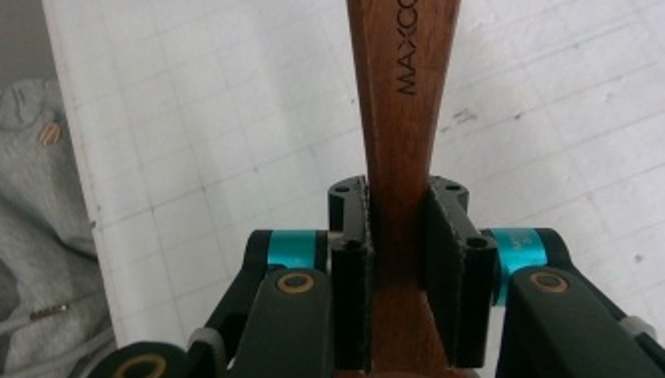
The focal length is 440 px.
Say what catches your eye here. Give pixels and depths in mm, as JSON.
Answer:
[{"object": "spoon", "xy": [404, 109], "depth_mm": 80}]

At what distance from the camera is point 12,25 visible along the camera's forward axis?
3.380 ft

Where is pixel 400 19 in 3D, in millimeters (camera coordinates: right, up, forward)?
(11, 28, 72)

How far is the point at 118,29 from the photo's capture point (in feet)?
0.680

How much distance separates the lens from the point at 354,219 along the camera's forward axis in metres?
0.085

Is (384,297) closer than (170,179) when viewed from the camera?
Yes

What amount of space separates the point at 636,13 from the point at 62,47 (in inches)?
10.05

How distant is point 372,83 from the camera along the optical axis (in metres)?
0.078

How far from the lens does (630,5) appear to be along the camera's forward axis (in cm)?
17.7

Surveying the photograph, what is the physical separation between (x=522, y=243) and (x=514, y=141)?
10.4 cm

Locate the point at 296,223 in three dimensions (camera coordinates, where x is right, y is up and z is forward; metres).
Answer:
(-0.014, -0.014, 0.174)

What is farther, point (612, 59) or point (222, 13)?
point (222, 13)

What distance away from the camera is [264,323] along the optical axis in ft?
0.192

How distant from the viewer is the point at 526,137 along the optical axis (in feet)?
0.558

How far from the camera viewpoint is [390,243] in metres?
0.094

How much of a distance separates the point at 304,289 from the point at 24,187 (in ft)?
0.927

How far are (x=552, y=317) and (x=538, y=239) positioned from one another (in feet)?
0.076
